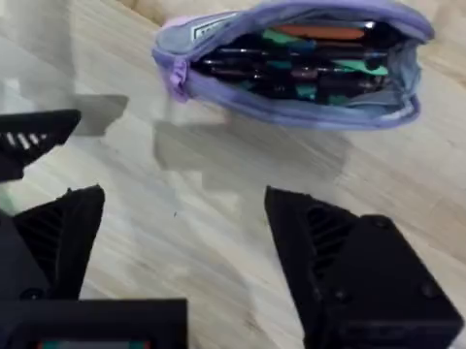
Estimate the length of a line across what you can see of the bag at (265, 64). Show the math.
Physical size ~ 20.7 cm
Edge pixels: (157, 64), (417, 64)
Apparent size = 417 - 157 = 260 px
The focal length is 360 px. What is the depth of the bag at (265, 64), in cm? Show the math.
Distance = focal length * physical size / apparent size = 360 * 20.7 / 260 = 28.7 cm
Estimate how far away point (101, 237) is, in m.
0.436
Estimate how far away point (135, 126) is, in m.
0.385
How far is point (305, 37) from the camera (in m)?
0.307
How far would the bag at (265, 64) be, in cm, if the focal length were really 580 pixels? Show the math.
Distance = focal length * physical size / apparent size = 580 * 20.7 / 260 = 46.2 cm
